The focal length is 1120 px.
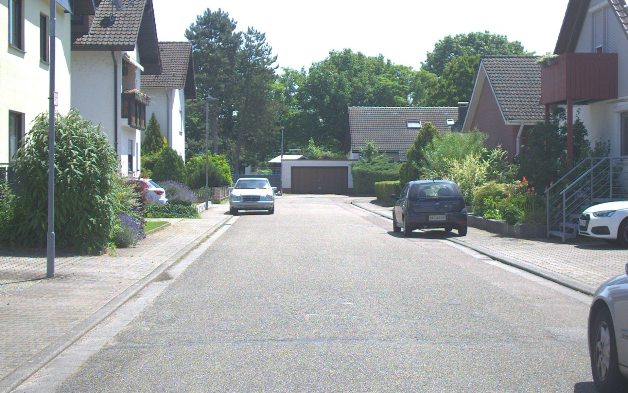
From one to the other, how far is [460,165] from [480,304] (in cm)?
2993

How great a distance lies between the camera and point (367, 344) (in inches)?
396

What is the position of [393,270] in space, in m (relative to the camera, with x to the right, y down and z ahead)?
(1.29, 1.22, 17.79)

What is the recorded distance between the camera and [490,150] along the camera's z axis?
42706mm

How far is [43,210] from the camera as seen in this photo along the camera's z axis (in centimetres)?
2048

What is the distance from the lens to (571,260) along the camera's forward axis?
64.7 ft

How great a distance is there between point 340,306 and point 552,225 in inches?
577

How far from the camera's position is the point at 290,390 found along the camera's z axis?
791 centimetres

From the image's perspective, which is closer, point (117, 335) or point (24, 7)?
point (117, 335)

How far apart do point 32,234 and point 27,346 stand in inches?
446

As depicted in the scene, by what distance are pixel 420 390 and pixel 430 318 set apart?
4150 millimetres

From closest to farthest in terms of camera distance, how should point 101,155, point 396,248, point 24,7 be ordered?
point 101,155 < point 396,248 < point 24,7

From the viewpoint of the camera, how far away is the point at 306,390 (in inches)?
310

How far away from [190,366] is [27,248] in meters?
12.7

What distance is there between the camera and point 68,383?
8540 mm

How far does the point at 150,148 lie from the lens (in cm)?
5236

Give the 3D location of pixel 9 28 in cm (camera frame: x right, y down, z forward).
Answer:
(-673, -362, 2493)

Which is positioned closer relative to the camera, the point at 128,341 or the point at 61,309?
the point at 128,341

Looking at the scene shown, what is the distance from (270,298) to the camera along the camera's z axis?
13.8 meters

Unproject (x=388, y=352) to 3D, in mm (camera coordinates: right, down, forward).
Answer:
(644, 1346, 9478)

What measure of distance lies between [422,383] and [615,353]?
4.49ft

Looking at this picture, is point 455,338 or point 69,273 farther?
point 69,273

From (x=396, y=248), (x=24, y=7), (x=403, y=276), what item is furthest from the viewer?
(x=24, y=7)
